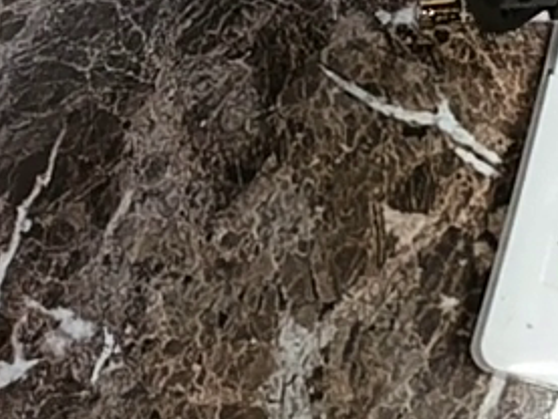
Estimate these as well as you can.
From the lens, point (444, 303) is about 0.219 meters away.
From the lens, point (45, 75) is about 0.249 meters away.
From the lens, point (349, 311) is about 0.221 meters away.
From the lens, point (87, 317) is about 0.226 meters away.
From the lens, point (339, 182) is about 0.232 meters away.
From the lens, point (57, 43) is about 0.252 meters away.
